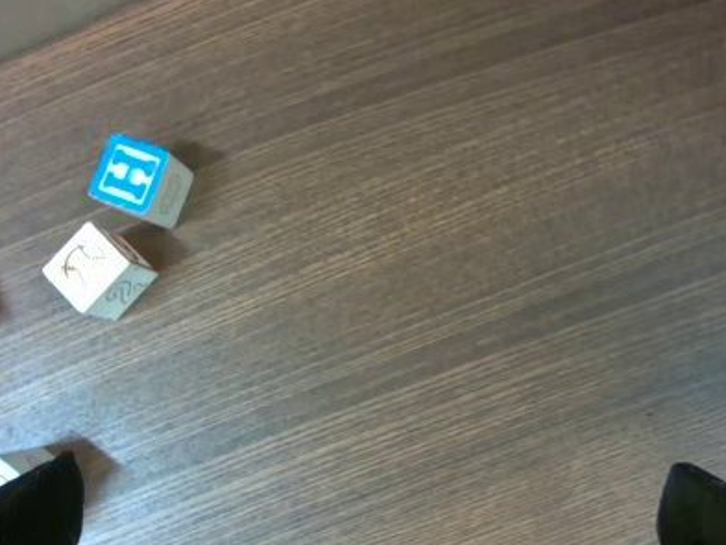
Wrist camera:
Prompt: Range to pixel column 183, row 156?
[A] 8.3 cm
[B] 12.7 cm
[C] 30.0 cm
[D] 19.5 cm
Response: C

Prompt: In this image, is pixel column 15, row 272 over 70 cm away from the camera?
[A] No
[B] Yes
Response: A

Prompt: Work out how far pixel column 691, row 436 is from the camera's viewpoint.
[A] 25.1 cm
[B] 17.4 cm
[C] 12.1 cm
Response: A

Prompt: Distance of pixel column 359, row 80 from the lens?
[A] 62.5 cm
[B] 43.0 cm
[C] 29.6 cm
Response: C

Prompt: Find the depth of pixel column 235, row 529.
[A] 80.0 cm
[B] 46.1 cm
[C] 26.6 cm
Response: C

